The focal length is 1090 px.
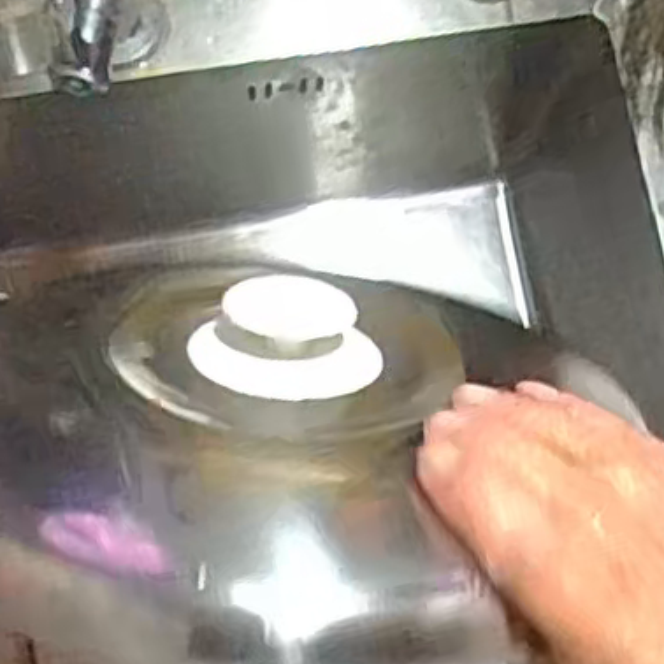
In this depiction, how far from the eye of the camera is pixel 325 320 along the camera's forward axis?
380 mm

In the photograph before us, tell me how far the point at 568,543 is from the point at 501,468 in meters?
0.027

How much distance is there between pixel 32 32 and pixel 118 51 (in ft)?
0.889

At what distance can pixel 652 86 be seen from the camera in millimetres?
582

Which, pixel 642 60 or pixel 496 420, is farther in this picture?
pixel 642 60

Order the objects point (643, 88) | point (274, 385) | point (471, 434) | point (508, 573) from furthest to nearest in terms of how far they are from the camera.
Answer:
point (643, 88) → point (274, 385) → point (471, 434) → point (508, 573)

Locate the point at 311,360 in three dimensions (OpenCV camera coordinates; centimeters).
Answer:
(-0.7, 1.0, 37.8)

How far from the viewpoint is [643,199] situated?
0.575m

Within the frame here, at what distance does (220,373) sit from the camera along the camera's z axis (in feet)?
1.196

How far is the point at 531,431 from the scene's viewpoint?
318 millimetres

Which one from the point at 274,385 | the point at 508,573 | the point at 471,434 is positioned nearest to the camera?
the point at 508,573

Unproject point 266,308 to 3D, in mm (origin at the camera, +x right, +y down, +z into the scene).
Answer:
(-23, -8, 374)

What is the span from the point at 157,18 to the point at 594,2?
9.04 inches

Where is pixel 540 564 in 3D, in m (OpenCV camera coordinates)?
(0.054, 0.061, 0.285)

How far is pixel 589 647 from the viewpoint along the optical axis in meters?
0.282

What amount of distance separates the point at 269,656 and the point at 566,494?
11.8 cm

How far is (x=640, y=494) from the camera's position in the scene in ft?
1.018

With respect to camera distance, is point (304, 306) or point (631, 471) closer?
point (631, 471)

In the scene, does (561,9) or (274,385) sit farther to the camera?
(561,9)

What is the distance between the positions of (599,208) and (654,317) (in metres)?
0.079

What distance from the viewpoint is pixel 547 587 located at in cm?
28.3

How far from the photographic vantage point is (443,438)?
12.42 inches
